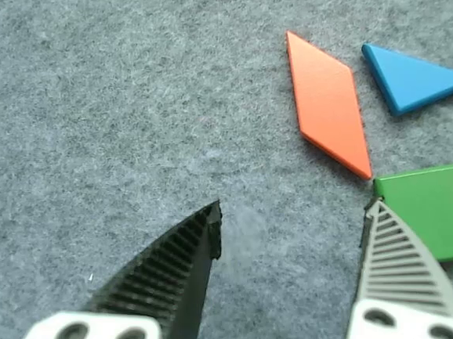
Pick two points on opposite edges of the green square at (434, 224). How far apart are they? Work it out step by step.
Actual size ≈ 3.4 cm
Endpoints: (424, 169), (441, 261)
Apparent size = √((441 - 424)² + (261 - 169)²) = 94 px
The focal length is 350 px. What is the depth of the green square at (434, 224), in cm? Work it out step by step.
Depth = focal length × actual size / apparent size = 350 × 3.4 / 94 = 12.7 cm
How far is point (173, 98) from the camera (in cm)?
17.3
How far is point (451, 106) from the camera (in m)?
0.148
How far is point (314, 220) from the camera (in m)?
0.149
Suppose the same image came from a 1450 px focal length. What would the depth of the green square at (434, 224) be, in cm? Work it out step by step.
Depth = focal length × actual size / apparent size = 1450 × 3.4 / 94 = 52.4 cm
